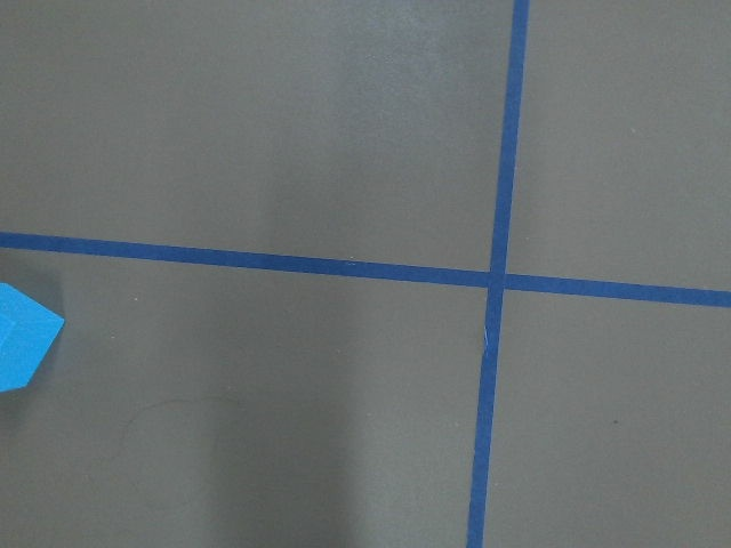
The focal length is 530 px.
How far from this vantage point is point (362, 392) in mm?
346

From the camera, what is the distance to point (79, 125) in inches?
14.04

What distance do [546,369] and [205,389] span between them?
0.225 metres

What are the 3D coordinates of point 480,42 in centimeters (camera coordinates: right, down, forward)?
(7.7, -15.4, 35.4)

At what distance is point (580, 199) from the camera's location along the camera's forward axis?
348 millimetres

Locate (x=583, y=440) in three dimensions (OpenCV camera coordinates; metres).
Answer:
(0.141, 0.109, 0.342)

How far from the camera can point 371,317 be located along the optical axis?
34.8 cm

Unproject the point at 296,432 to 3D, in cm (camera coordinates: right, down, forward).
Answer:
(-4.6, 10.5, 34.6)

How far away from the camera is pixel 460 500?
13.46 inches

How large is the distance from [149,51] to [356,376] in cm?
26.1

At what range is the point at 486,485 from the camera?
1.122 ft

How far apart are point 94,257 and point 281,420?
0.545ft

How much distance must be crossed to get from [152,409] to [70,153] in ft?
0.594

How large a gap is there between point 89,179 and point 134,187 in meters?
0.031

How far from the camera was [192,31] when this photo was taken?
358 mm

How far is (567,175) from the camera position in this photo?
34.9cm

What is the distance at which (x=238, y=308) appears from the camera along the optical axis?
1.147 ft

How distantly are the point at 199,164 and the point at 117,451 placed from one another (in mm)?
198
